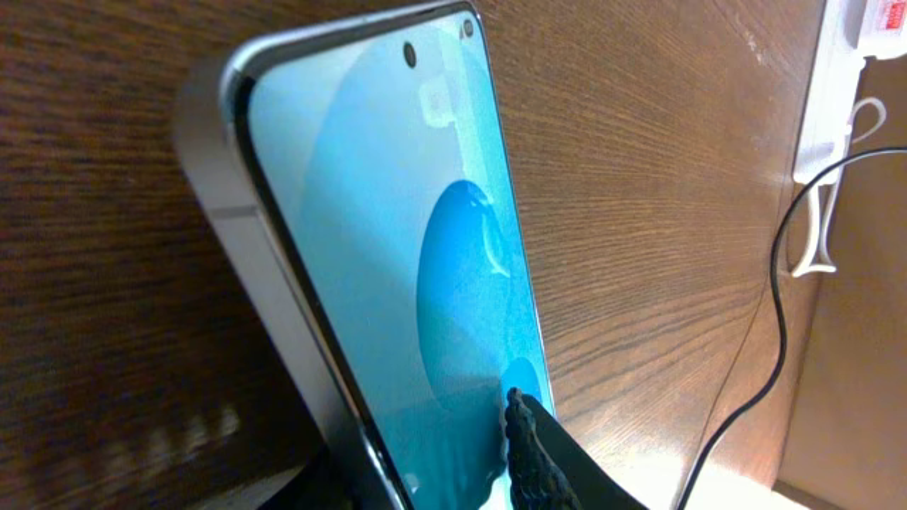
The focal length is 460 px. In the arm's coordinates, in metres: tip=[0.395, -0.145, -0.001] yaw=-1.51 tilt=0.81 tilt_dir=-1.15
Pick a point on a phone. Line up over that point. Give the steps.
Phone: at (342, 139)
Spot straight below the gripper: (450, 418)
Gap right in the picture ≈ -0.029 m
Gap up in the picture ≈ 0.055 m
Picture right, in the arm's axes = (cos(yaw), sin(yaw)) = (cos(-1.51), sin(-1.51)) = (0.061, -0.998)
Picture up, in the arm's axes = (-sin(yaw), cos(yaw)) = (0.998, 0.061)
Move = gap right · picture right + gap up · picture up = -0.029 · (0.061, -0.998) + 0.055 · (0.998, 0.061) = (0.053, 0.032) m
New position = tip + move = (0.395, -0.145) + (0.053, 0.032) = (0.448, -0.113) m
Distance to move = √(0.053² + 0.032²) = 0.062 m
Already lined up (within 0.02 m)? 0.062 ≥ 0.02, so no
